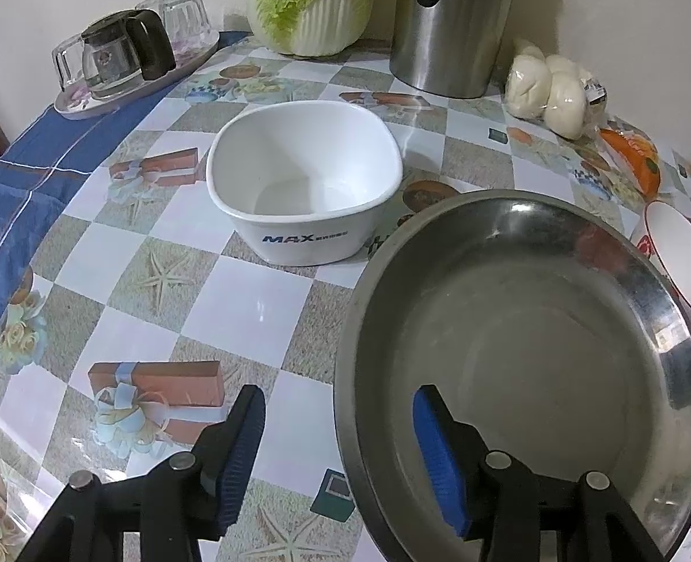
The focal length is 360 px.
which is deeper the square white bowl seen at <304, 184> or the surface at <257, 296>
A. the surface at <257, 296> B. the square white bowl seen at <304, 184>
B
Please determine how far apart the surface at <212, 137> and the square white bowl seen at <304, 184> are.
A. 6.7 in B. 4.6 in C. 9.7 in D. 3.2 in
B
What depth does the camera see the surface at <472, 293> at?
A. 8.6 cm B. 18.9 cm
B
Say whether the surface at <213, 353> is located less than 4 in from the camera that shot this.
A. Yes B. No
B
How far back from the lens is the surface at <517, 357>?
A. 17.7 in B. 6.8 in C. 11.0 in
B
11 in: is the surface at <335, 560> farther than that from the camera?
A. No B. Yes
A
